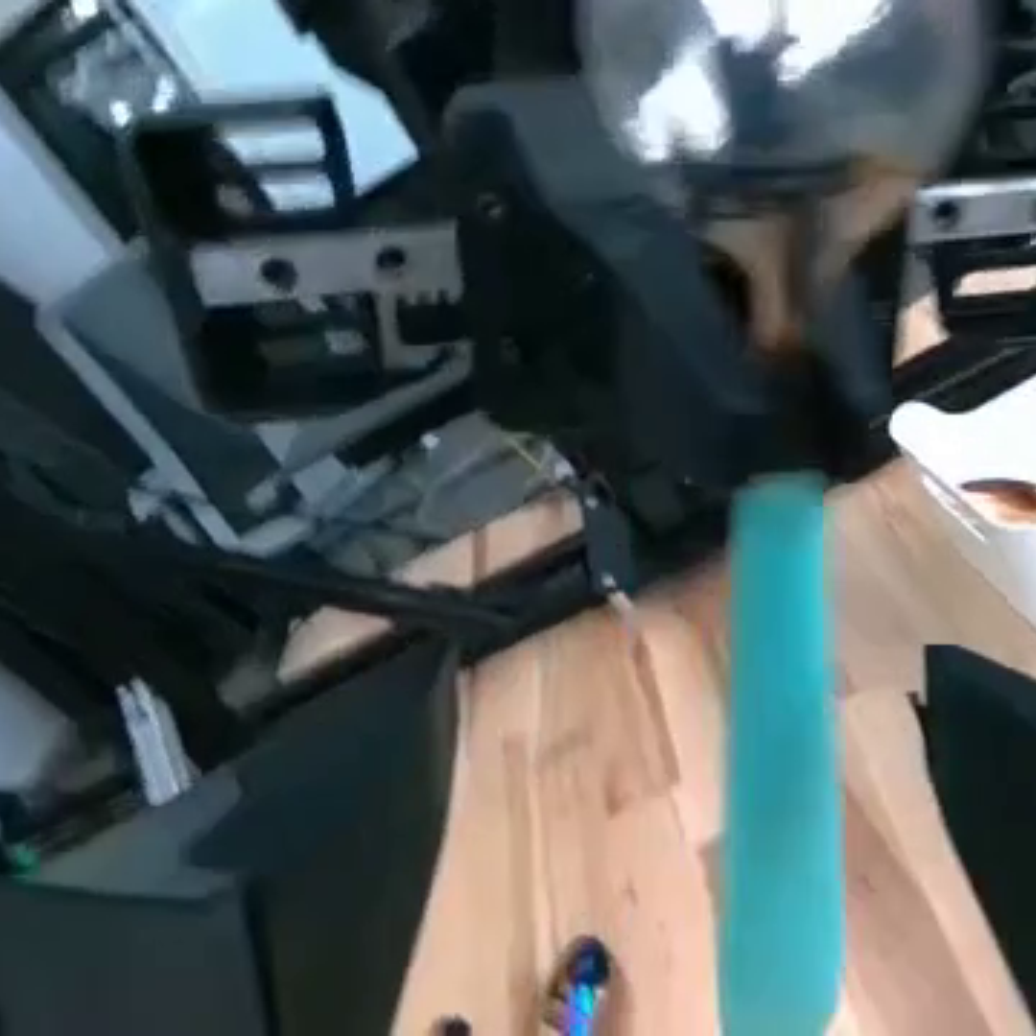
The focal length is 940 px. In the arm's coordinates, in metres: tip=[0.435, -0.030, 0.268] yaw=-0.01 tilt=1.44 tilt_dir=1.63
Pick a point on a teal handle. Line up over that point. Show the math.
Teal handle: pixel (781, 844)
Going straight down, the gripper lands at: (814, 867)
Error right in the image ≈ -0.004 m
Error up in the image ≈ 0.005 m
Image right, in the arm's axes = (cos(yaw), sin(yaw)) = (cos(-0.01), sin(-0.01)) = (1.000, -0.010)
Image up, in the arm's axes = (-sin(yaw), cos(yaw)) = (0.010, 1.000)
Move = error right × image right + error up × image up = -0.004 × (1.000, -0.010) + 0.005 × (0.010, 1.000) = (-0.004, 0.005) m
Goal = tip + move = (0.435, -0.030) + (-0.004, 0.005) = (0.431, -0.025) m
Distance to move = √((-0.004)² + 0.005²) = 0.006 m
Lined up already (within 0.02 m)? 0.006 < 0.02, so yes
